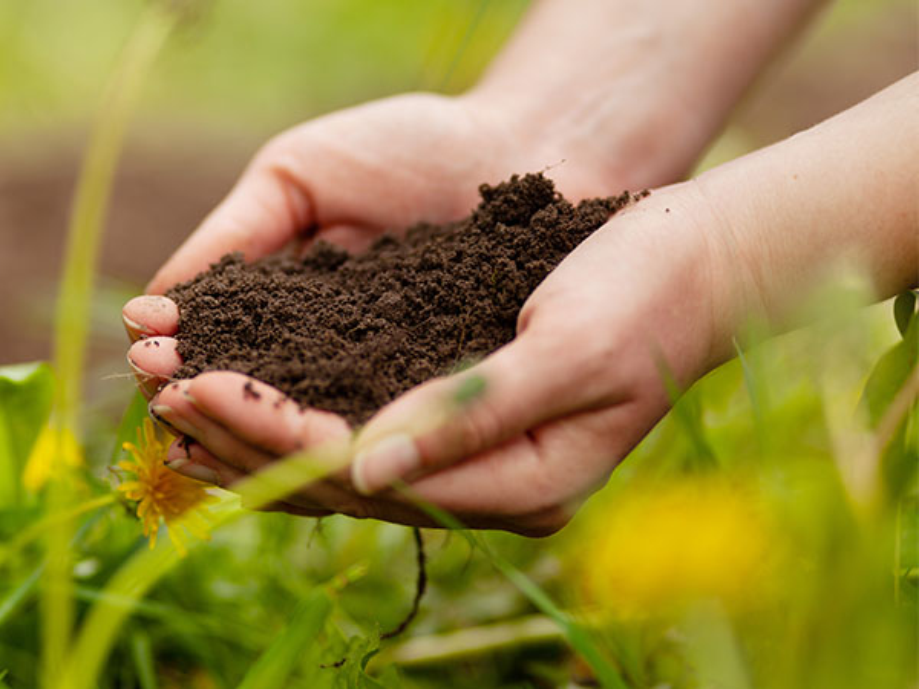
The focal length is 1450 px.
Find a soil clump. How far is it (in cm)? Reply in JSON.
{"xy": [385, 299], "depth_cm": 38.0}
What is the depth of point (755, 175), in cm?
36.0
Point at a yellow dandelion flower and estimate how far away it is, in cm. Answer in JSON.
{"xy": [677, 547], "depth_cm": 30.2}
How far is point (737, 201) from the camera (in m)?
0.36
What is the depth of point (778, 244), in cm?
35.7
